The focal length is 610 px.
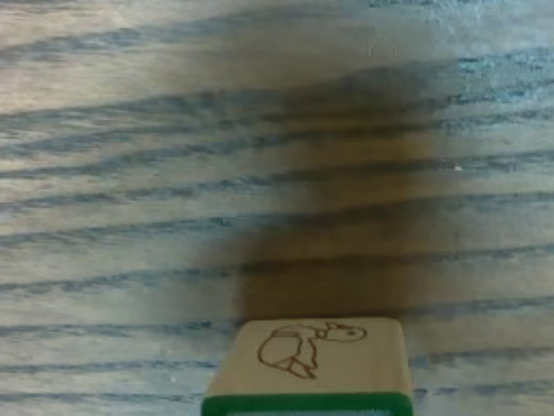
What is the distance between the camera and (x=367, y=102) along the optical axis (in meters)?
0.10

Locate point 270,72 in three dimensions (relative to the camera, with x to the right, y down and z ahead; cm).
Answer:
(-0.1, -2.3, 10.7)

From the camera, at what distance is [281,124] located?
0.11 metres

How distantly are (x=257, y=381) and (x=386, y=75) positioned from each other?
55mm

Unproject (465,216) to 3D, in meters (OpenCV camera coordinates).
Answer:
(0.034, 0.002, 0.105)

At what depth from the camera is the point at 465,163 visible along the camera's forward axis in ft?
0.34

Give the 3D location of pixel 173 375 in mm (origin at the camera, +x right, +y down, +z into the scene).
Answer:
(-20, 32, 117)

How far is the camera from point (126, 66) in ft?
0.36

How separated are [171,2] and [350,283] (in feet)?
0.19

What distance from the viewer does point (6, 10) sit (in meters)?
0.11

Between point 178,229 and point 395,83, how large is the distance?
0.05m

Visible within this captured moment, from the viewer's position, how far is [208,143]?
0.11 m

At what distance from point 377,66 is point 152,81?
1.54 inches

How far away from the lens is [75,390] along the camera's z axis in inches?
4.75

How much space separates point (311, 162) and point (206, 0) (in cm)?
3.2

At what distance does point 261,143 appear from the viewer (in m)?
0.11

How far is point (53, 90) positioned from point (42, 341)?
0.05m

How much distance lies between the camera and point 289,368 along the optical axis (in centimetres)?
9.4
